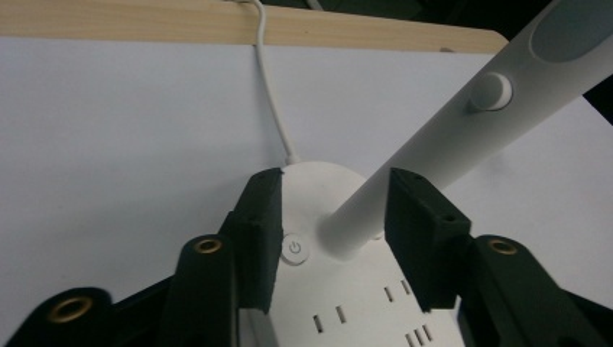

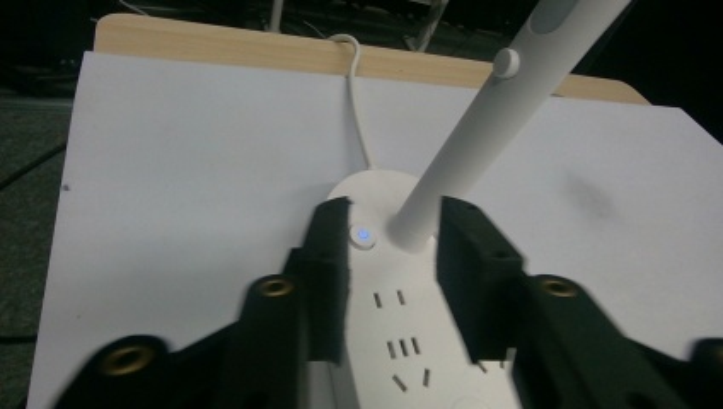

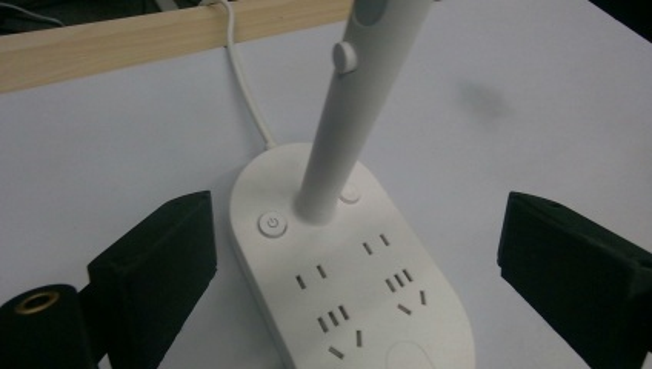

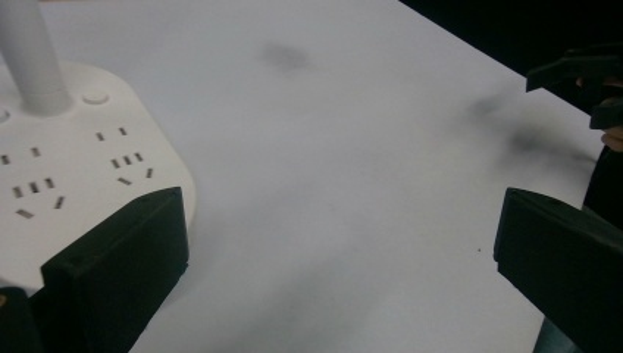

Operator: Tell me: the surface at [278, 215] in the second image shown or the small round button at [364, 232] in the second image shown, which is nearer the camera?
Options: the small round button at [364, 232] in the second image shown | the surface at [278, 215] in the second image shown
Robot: the small round button at [364, 232] in the second image shown
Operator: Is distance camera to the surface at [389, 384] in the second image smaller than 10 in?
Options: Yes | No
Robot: Yes
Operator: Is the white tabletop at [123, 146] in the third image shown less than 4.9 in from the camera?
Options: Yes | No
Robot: No
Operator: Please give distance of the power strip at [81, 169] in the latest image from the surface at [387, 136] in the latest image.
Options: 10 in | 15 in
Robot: 10 in
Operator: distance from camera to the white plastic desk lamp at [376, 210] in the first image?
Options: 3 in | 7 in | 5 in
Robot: 5 in
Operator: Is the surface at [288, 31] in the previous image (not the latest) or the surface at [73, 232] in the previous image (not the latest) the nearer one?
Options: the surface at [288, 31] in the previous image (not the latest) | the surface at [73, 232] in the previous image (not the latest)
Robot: the surface at [73, 232] in the previous image (not the latest)
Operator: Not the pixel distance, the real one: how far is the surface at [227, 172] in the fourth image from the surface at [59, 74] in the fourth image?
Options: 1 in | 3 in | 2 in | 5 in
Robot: 5 in
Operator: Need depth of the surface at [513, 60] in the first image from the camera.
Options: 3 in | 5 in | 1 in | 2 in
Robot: 3 in
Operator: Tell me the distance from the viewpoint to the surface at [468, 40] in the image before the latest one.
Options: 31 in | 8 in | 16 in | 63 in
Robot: 16 in
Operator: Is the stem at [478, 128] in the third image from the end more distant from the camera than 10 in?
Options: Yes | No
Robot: No
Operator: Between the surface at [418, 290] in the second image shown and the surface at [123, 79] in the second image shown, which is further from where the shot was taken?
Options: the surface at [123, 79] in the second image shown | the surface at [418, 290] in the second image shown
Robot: the surface at [123, 79] in the second image shown
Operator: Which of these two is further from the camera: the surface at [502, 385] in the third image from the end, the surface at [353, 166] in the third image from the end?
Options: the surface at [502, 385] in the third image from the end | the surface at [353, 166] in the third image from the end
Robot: the surface at [353, 166] in the third image from the end
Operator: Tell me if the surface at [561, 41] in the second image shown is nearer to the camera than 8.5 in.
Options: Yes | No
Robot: Yes
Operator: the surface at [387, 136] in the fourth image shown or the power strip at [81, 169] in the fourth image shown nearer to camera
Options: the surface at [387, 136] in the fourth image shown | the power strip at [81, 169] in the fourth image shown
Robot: the power strip at [81, 169] in the fourth image shown
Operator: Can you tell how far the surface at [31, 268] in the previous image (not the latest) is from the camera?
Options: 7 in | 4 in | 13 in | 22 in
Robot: 7 in
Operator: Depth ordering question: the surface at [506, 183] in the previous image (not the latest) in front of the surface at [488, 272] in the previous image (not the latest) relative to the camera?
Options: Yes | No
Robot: No
